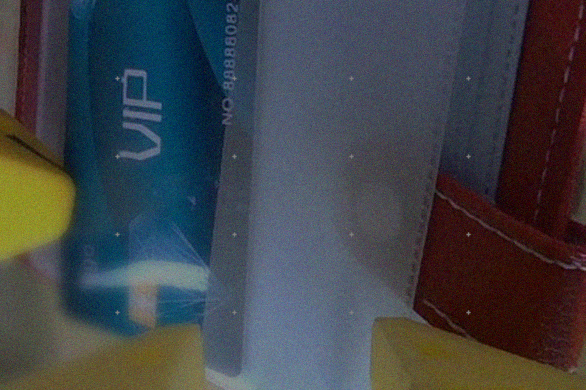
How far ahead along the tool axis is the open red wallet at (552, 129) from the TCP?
8 mm.

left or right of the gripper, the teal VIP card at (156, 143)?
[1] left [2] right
[1] left

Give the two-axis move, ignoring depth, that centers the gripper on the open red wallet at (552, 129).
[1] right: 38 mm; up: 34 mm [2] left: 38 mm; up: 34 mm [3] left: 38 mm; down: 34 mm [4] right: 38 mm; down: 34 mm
[1] right: 38 mm; up: 34 mm

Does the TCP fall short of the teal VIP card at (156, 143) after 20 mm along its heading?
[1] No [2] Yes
[2] Yes

